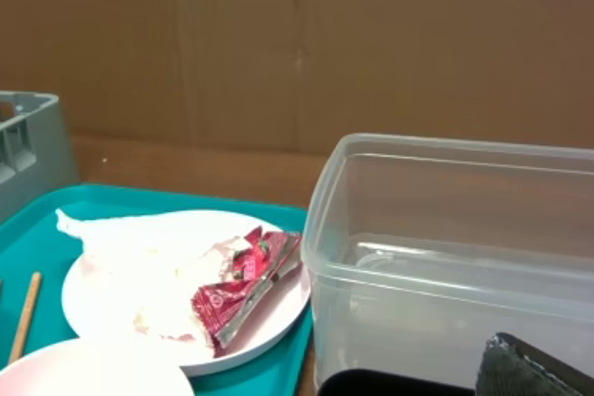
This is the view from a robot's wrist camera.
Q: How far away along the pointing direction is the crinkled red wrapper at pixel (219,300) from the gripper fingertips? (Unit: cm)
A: Something like 19.8 cm.
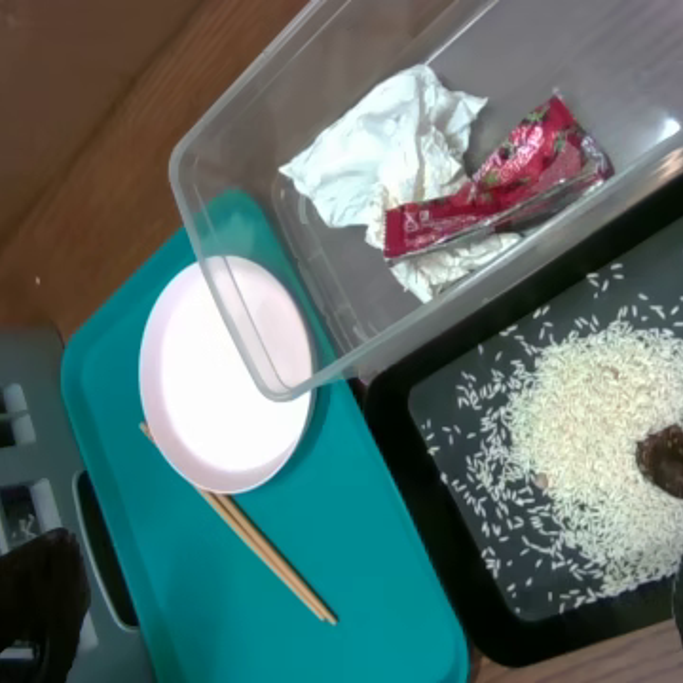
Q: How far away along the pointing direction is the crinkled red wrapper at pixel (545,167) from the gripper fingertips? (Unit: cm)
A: Something like 28.9 cm.
